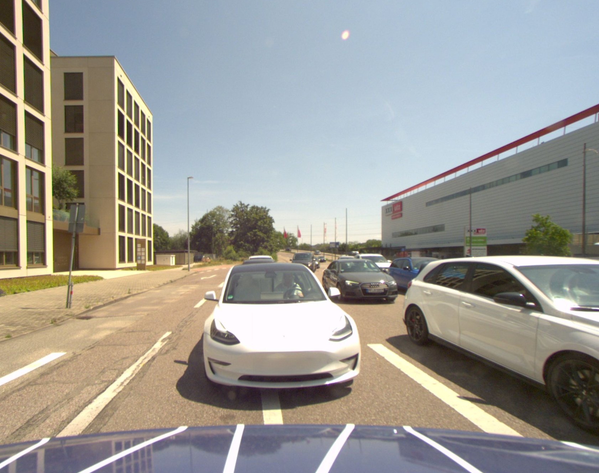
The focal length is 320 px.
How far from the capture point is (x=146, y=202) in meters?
43.1

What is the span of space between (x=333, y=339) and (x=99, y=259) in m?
35.6

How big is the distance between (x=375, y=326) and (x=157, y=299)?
31.1 feet

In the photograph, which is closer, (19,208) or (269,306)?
(269,306)

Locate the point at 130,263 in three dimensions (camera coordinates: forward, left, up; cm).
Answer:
(3562, 2053, -314)

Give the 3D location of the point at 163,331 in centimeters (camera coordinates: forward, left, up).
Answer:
(710, 328, -226)

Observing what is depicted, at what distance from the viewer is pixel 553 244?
4249cm

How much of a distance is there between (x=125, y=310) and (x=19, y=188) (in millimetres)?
14318

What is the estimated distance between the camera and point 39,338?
6519 mm

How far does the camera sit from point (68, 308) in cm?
911

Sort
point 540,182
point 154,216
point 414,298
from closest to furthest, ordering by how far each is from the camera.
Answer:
1. point 414,298
2. point 154,216
3. point 540,182

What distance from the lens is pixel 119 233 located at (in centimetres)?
3263

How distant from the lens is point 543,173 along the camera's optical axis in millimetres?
86949

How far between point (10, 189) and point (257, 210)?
61.9 m

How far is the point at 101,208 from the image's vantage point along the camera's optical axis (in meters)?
31.9

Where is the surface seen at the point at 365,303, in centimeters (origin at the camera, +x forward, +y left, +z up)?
(1024, -184, -205)

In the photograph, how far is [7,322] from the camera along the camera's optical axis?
757 centimetres

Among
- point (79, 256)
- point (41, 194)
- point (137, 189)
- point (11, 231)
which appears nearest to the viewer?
point (11, 231)

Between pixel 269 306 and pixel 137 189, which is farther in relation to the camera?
pixel 137 189

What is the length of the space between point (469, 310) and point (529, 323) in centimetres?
81

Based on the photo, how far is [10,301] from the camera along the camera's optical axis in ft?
35.0

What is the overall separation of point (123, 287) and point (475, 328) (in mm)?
17755

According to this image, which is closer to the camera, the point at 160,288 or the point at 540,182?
the point at 160,288
